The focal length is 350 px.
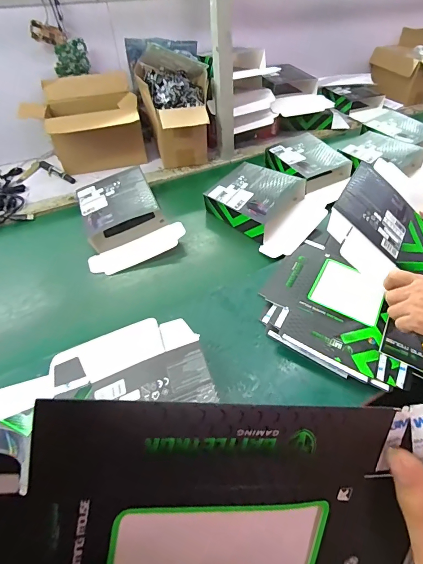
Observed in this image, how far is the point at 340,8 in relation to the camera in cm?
182.5

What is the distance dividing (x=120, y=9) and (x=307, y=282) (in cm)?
90.4

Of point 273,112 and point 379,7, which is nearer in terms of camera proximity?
point 273,112

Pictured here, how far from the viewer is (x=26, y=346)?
685mm

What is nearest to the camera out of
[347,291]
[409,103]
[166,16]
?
[347,291]

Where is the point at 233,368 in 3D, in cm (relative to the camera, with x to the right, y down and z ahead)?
(3.9, 14.0, 61.0)

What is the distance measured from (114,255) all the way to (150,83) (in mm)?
495

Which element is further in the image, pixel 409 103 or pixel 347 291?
pixel 409 103

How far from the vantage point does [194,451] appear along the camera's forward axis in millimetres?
192

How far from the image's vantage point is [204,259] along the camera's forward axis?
77.5cm

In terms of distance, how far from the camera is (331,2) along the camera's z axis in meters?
1.800

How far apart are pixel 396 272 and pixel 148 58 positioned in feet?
2.783

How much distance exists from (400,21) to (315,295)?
223.5 cm

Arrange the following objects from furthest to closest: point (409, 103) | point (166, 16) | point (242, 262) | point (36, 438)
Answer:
point (409, 103)
point (166, 16)
point (242, 262)
point (36, 438)

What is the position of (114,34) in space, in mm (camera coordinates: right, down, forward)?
(-277, -706, 957)

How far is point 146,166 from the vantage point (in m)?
0.994

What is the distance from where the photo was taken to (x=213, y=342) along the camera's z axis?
635 mm

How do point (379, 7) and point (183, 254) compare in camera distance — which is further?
point (379, 7)

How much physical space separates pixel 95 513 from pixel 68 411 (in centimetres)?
6.2

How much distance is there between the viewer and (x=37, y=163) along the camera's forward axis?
3.501 feet

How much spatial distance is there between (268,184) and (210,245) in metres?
0.197

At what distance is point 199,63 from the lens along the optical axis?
0.898 meters

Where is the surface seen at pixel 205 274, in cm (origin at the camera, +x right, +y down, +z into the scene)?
(-1.0, -1.8, 73.6)
